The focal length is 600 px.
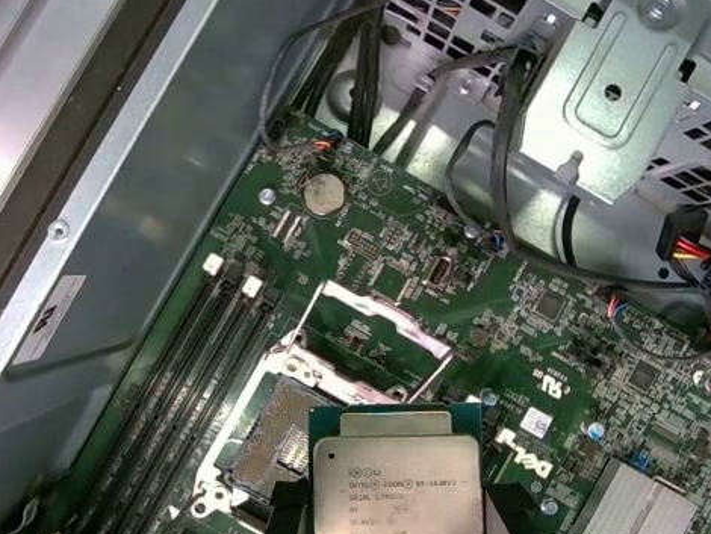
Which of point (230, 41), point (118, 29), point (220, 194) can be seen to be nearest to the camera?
point (118, 29)

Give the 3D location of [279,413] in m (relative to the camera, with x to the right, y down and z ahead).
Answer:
(-0.036, 0.070, 0.286)

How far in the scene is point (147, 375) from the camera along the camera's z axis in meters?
0.287

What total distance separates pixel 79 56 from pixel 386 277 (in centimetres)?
19.4

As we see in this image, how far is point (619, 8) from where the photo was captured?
213mm

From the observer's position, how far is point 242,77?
8.46 inches

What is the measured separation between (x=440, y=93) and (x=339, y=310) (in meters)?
0.123

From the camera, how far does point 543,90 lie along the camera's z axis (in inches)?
8.31

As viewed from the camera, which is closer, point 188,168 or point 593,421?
point 188,168

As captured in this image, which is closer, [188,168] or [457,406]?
[457,406]

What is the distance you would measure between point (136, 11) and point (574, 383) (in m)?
0.249

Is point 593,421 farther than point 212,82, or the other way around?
point 593,421

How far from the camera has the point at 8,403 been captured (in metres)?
0.184

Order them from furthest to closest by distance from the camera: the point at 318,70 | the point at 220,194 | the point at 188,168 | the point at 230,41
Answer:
the point at 318,70, the point at 220,194, the point at 188,168, the point at 230,41

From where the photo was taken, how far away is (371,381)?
11.38 inches

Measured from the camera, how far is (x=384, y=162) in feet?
0.961

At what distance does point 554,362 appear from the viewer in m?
0.293

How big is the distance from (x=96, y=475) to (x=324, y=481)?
18.8 centimetres

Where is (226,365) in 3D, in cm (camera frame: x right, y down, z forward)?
(-6.2, 4.7, 28.7)

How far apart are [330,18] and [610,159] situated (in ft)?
0.454

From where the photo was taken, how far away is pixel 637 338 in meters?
0.294

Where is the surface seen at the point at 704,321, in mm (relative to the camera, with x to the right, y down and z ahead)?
(176, 28, 298)

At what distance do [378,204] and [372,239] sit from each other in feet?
0.057
